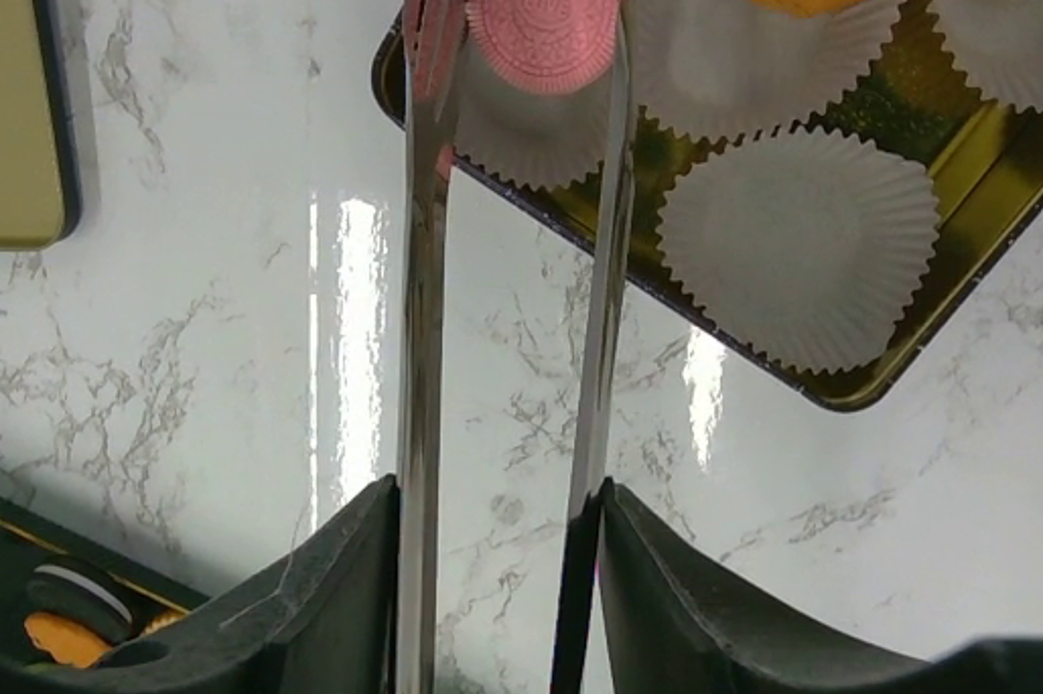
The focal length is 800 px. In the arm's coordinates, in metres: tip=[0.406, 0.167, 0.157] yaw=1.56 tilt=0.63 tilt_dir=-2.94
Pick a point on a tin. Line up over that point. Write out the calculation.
Tin: pixel (916, 339)
Going straight down, the gripper lands at: (559, 352)
Offset right in the picture ≈ 0.105 m
Offset up in the picture ≈ 0.016 m
Picture right, in the arm's axes = (cos(yaw), sin(yaw)) = (cos(1.56), sin(1.56)) = (0.011, 1.000)
Picture up, in the arm's axes = (-sin(yaw), cos(yaw)) = (-1.000, 0.011)
Move = offset right * picture right + offset up * picture up = 0.105 * (0.011, 1.000) + 0.016 * (-1.000, 0.011) = (-0.015, 0.105) m
New position = tip + move = (0.406, 0.167) + (-0.015, 0.105) = (0.391, 0.272) m
Distance to move = sqrt((-0.015)^2 + 0.105^2) = 0.106 m
Lined up already (within 0.02 m)? 0.106 >= 0.02, so no
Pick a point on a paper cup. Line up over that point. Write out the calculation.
Paper cup: pixel (510, 149)
Going straight down, the gripper lands at: (559, 352)
Offset right in the picture ≈ -0.012 m
Offset up in the picture ≈ 0.069 m
Picture right, in the arm's axes = (cos(yaw), sin(yaw)) = (cos(1.56), sin(1.56)) = (0.011, 1.000)
Picture up, in the arm's axes = (-sin(yaw), cos(yaw)) = (-1.000, 0.011)
Move = offset right * picture right + offset up * picture up = -0.012 * (0.011, 1.000) + 0.069 * (-1.000, 0.011) = (-0.069, -0.011) m
New position = tip + move = (0.406, 0.167) + (-0.069, -0.011) = (0.337, 0.156) m
Distance to move = sqrt((-0.069)^2 + (-0.011)^2) = 0.070 m
Lined up already (within 0.02 m)? 0.070 >= 0.02, so no
